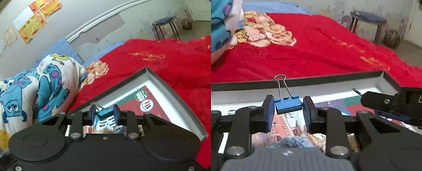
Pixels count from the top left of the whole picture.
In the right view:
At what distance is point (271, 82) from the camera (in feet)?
0.83

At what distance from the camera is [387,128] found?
0.08 m

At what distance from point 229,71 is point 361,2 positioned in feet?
5.43

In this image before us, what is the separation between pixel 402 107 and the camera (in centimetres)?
15.1

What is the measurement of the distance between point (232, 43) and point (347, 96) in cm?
30.2

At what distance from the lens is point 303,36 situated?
0.50 m

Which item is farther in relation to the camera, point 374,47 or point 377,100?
point 374,47

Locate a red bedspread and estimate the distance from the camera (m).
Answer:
(314,53), 0.423 m

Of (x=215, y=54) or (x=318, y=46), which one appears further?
(x=318, y=46)

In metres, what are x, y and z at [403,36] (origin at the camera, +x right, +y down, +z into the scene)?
(1.506, -0.761, 2.660)

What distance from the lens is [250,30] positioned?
1.545ft

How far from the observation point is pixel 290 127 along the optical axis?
23.3cm

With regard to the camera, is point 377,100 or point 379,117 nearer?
point 379,117

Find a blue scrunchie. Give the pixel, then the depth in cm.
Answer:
(293, 142), 19.9 cm

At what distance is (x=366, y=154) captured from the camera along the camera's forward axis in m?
0.06

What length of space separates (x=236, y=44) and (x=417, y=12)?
116.44 inches

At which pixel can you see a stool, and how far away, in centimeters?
[370, 16], 122.3 centimeters

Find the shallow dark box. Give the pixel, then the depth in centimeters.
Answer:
[328, 79], 29.5 centimeters

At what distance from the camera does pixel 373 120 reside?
0.09 meters

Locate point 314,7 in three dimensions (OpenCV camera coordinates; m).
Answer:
(-0.002, -0.611, 1.299)

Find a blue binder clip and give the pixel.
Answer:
(288, 105)

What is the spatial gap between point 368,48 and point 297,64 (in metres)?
0.28
